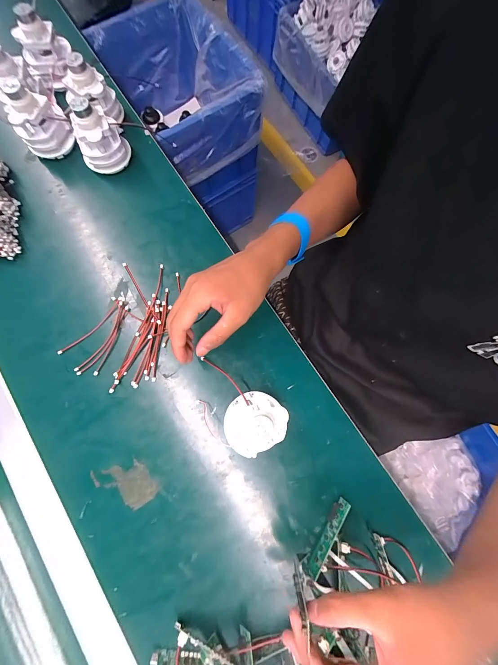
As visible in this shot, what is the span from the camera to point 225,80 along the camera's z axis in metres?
0.842

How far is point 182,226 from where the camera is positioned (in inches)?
16.36

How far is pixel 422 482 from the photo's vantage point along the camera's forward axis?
0.825 meters

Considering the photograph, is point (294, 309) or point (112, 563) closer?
point (112, 563)

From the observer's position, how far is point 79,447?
1.094 ft

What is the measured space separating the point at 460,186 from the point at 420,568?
40.3 cm

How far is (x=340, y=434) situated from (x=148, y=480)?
0.802ft

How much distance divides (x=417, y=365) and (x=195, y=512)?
0.305 metres

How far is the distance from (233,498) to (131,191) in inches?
18.03

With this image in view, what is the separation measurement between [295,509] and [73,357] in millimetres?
341

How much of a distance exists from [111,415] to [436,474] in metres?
0.973

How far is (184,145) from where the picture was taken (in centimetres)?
73.1

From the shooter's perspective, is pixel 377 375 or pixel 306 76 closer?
pixel 377 375

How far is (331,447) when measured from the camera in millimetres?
346

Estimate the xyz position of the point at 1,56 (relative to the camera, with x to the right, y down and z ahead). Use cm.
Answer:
(-33.8, -37.7, 37.2)

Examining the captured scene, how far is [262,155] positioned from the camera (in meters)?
1.252

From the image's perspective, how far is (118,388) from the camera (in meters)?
0.352

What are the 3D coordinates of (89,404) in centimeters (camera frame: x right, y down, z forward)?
(-20.4, 9.2, 34.8)

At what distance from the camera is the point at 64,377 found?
0.351m

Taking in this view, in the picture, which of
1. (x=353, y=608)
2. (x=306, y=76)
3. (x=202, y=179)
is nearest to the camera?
(x=353, y=608)

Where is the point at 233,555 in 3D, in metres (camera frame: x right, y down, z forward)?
(-0.018, 0.258, 0.316)

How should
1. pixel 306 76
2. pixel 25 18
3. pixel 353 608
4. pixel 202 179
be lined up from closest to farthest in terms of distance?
pixel 353 608
pixel 25 18
pixel 202 179
pixel 306 76
